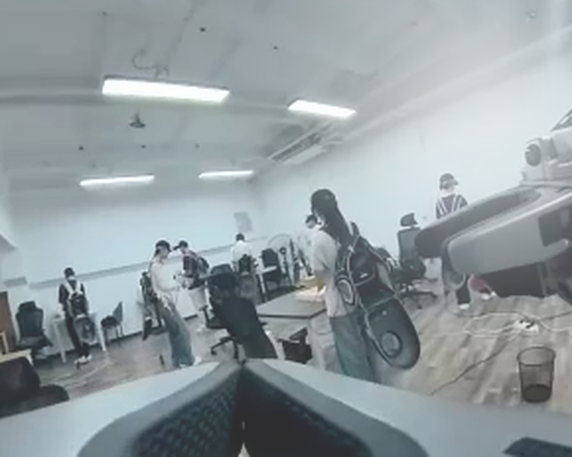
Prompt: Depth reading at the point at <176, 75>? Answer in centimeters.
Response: ~334 cm

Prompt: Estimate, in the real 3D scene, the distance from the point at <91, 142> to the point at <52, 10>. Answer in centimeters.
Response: ~259 cm

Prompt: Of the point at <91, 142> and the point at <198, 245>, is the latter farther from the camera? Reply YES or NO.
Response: YES

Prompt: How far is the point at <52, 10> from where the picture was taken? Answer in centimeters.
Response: ~169 cm

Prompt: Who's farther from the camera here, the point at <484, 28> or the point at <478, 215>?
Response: The point at <484, 28>

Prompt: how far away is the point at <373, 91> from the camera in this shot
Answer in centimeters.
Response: ~459 cm

